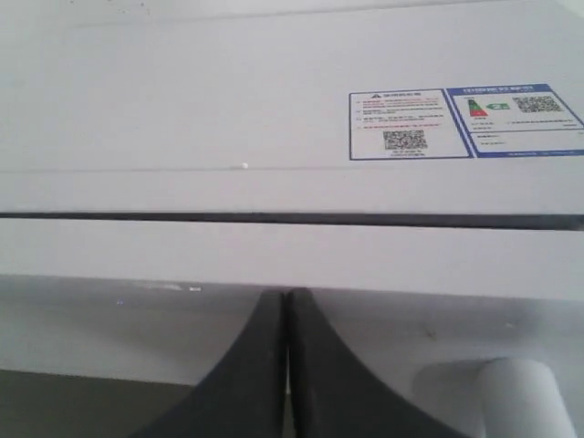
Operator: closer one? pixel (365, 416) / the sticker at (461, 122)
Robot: pixel (365, 416)
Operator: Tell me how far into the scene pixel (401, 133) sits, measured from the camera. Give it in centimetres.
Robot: 18.6
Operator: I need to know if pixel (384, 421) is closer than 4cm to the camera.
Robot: No.
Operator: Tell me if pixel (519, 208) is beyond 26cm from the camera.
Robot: No.
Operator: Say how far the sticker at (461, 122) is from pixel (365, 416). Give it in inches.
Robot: 6.0
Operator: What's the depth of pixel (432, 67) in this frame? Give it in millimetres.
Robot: 242
